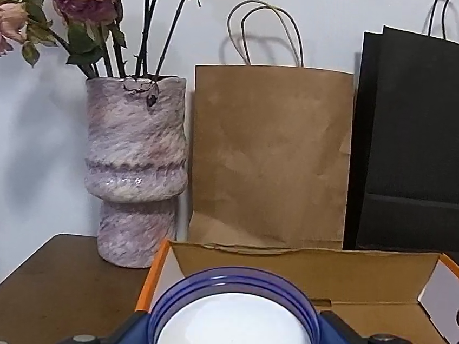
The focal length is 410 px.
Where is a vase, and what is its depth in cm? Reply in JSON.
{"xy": [136, 141], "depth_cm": 44.7}
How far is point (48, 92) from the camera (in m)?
0.56
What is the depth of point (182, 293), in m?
0.15
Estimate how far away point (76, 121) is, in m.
0.57
